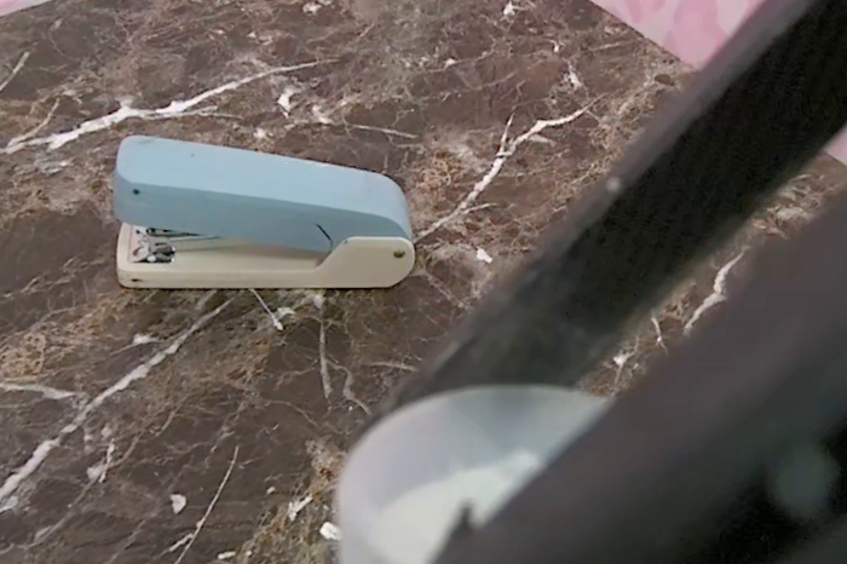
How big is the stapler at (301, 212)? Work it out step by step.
True size ≈ 14.0 cm
Opposite edges: (115, 212), (408, 212)
Size in the image = 408 − 115 = 293 px
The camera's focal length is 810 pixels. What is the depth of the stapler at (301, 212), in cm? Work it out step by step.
Distance = focal length × true size / size in the image = 810 × 14.0 / 293 = 38.7 cm
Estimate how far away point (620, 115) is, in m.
0.598
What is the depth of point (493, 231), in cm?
49.9
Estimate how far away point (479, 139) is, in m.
0.550
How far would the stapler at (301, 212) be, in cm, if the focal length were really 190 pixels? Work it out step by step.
Distance = focal length × true size / size in the image = 190 × 14.0 / 293 = 9.1 cm
